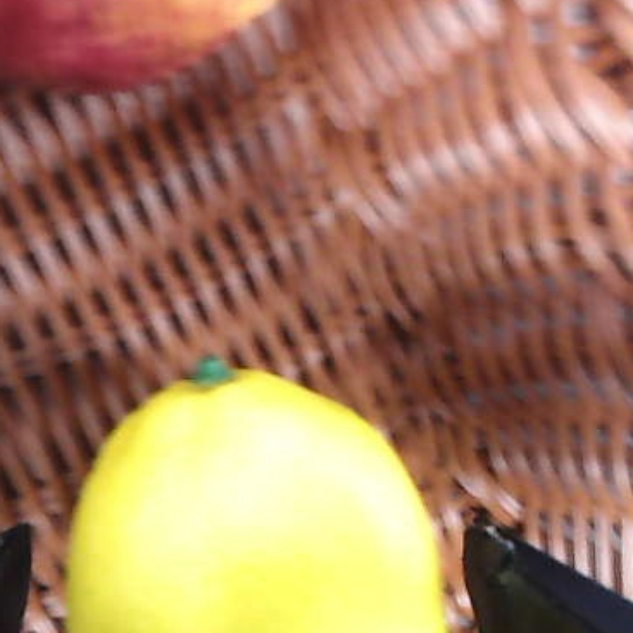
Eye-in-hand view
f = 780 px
* **measured fingertip distance to the lemon @ (257, 611):** 1.2 inches
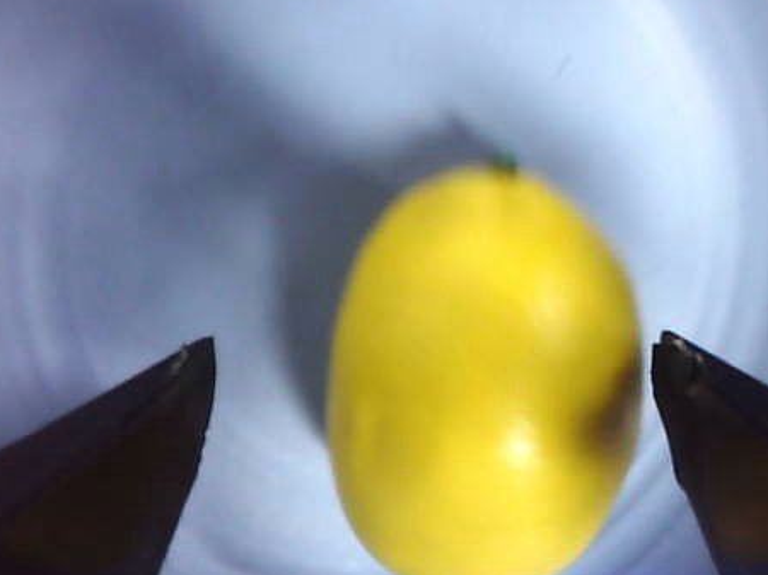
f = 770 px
* **measured fingertip distance to the bright yellow oval lemon @ (483, 381):** 0.5 inches
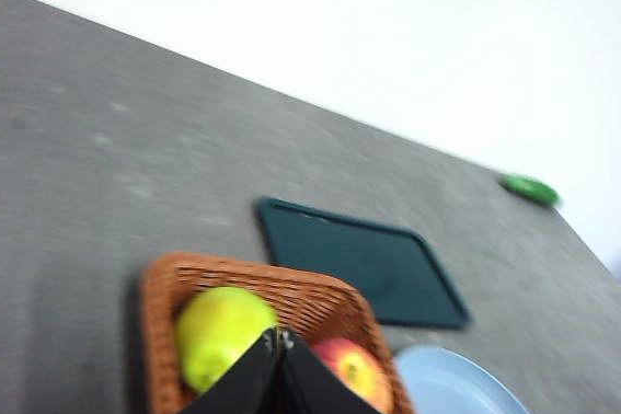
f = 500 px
* **measured fingertip distance to the green pear @ (218, 329):** 7.3 inches
